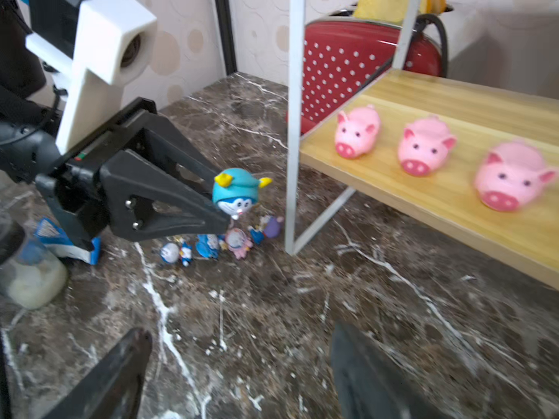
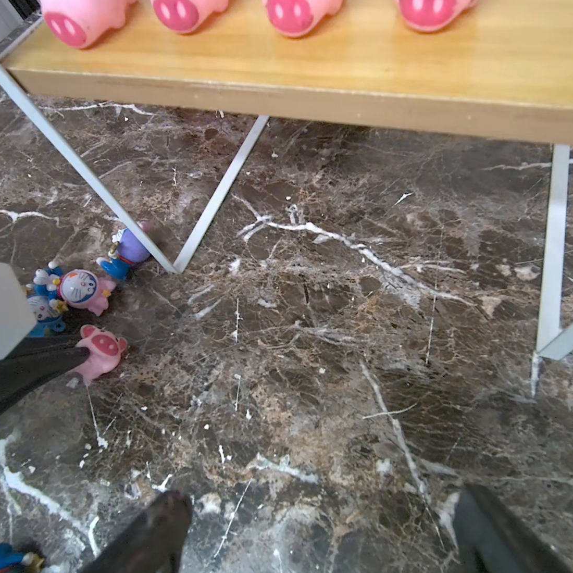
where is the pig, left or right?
Left
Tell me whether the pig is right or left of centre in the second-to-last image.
Right
